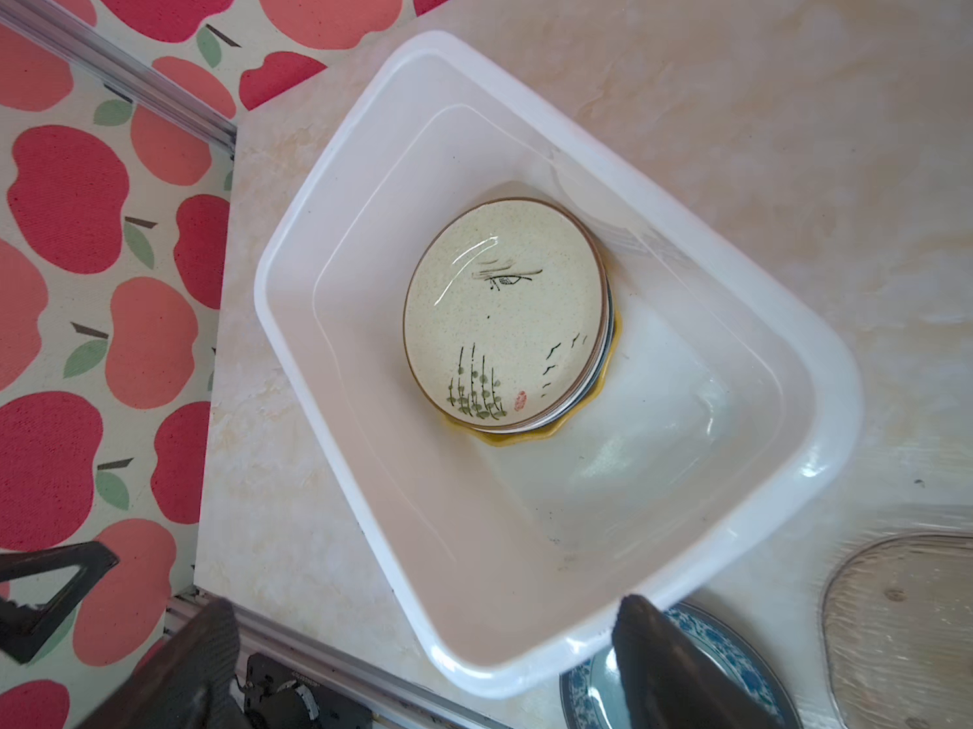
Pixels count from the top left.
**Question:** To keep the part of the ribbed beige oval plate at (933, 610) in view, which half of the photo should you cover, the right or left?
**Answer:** left

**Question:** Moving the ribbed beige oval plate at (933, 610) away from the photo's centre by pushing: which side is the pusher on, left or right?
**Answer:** left

